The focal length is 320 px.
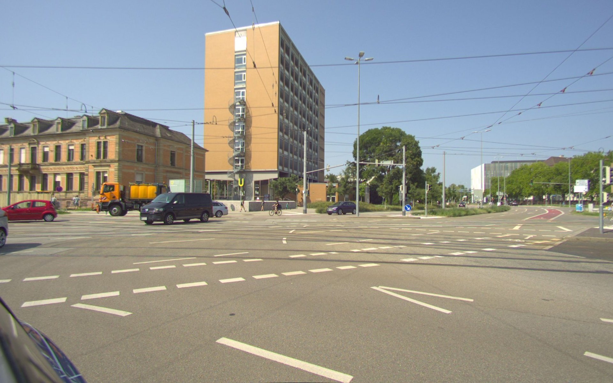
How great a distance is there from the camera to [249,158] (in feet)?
224

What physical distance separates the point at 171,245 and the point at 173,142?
149 feet

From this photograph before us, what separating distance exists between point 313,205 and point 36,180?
44.8 m

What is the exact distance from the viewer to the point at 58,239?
11992 millimetres

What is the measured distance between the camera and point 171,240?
39.4 ft

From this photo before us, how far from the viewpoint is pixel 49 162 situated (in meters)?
48.4

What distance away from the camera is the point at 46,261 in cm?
777

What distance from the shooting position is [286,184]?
2573 inches

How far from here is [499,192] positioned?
77482 mm

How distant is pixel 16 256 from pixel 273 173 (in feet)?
193

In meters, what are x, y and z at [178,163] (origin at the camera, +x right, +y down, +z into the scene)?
(-20.86, -4.40, 53.92)

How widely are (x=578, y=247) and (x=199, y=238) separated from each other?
13.7m

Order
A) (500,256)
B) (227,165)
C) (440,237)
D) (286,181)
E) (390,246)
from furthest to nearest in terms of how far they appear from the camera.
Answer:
(227,165) > (286,181) > (440,237) > (390,246) > (500,256)

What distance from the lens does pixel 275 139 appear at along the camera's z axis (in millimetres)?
66645

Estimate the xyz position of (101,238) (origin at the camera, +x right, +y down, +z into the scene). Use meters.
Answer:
(-7.76, 1.82, 12.32)

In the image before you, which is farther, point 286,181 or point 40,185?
point 286,181

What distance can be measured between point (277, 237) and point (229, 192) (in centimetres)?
5475

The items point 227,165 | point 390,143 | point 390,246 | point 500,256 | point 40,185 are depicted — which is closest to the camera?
point 500,256

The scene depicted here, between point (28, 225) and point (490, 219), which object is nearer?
point (28, 225)

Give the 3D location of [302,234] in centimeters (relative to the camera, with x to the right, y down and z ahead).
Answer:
(3, 195, 1436)

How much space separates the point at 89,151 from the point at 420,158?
6554cm

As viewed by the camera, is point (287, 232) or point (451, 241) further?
point (287, 232)

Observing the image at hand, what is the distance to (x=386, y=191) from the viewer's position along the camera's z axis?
55397mm
